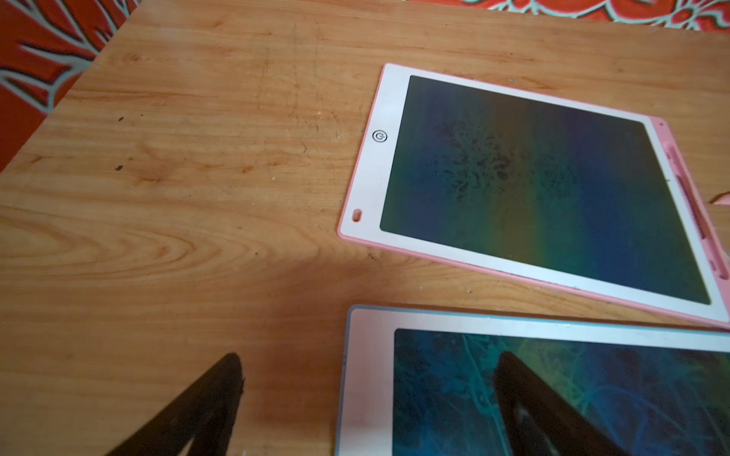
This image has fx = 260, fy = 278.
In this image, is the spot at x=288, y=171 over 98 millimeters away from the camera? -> Yes
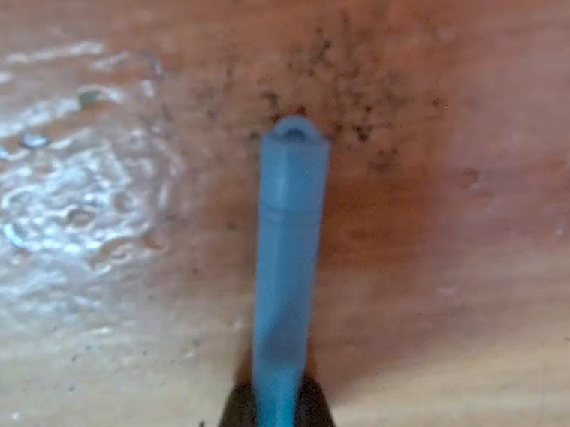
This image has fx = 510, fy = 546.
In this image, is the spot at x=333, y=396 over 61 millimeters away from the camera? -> Yes
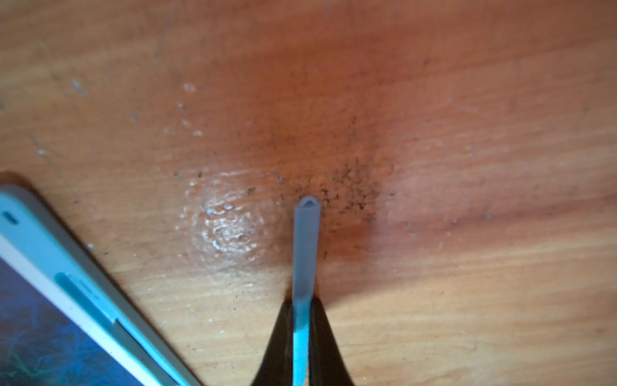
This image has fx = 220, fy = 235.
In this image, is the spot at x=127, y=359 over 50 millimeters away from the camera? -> Yes
